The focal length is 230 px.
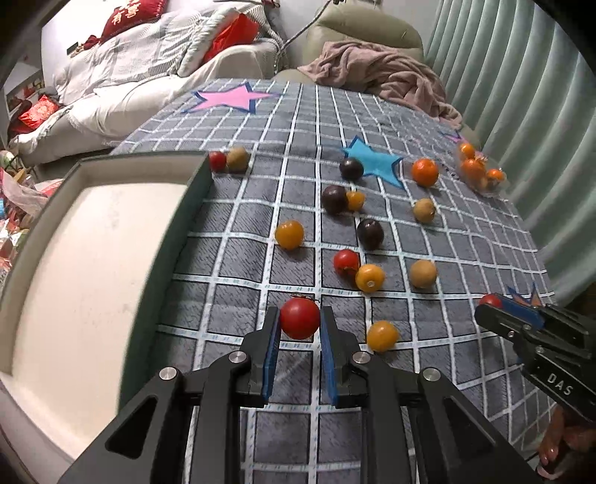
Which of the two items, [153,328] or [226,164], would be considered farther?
[226,164]

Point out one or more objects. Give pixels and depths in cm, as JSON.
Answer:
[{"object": "green tray", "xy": [168, 238], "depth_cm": 14.1}, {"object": "red tomato", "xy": [300, 318], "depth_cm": 11.0}]

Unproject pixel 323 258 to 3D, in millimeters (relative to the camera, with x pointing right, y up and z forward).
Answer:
(19, -3, 187)

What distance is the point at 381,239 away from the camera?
19.0 centimetres

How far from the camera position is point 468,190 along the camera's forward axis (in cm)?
30.2

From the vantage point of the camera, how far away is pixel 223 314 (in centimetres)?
14.9

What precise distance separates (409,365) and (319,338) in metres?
0.073

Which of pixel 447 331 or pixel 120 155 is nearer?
pixel 447 331

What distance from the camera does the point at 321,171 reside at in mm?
256

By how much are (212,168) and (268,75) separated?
87.1 cm

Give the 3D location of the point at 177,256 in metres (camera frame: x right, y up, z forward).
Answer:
(-0.097, -0.002, 0.164)

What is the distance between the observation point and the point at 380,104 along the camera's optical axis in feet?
1.542

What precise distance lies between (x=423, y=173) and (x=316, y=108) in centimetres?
25.3

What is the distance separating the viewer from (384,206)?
23.5cm

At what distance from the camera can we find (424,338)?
15.5 centimetres

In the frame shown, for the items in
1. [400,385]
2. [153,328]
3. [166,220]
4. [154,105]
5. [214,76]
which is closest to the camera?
[400,385]

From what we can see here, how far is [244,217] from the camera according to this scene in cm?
19.9

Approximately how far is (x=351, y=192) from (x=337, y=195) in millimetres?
21
